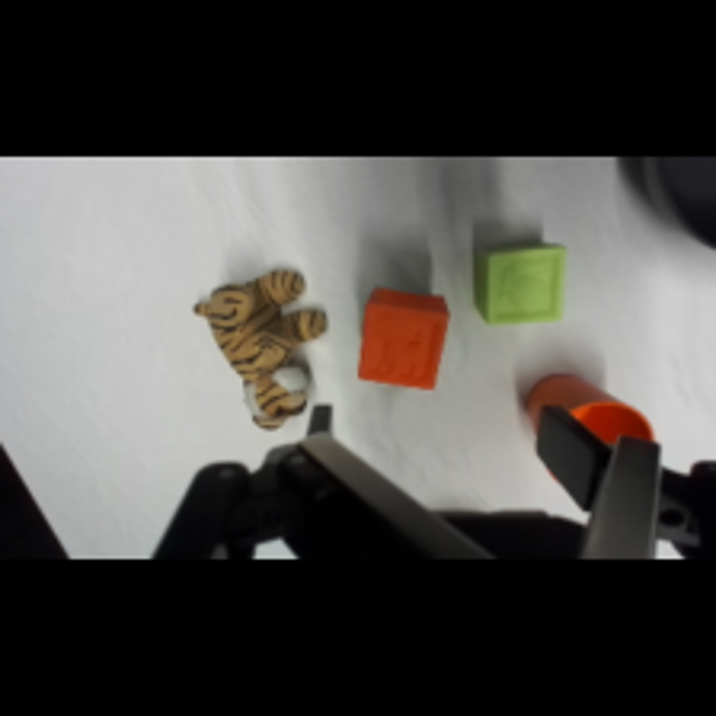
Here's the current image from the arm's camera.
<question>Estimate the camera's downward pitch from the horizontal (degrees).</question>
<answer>71°</answer>
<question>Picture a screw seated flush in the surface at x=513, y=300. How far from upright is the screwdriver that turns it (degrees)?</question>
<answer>2°</answer>
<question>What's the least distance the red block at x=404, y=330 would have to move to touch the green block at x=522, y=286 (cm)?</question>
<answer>3 centimeters</answer>
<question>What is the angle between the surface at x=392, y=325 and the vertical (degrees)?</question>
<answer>87°</answer>
